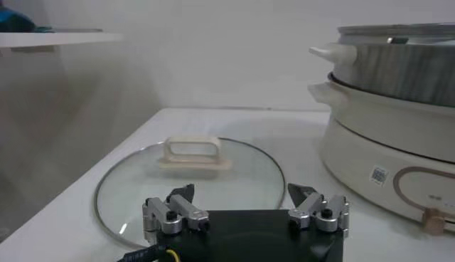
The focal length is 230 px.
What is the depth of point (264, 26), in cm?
60.1
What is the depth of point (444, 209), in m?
0.25
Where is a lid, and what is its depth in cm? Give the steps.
Location: (234, 174)
Edges: (94, 210), (272, 158)
Apparent span = sqrt((272 - 94)^2 + (210 - 158)^2) = 185 px
True span: about 28.5 cm
Distance from the camera = focal length * true span / apparent span = 230 * 28.5 / 185 = 35.4 cm
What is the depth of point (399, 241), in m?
0.26
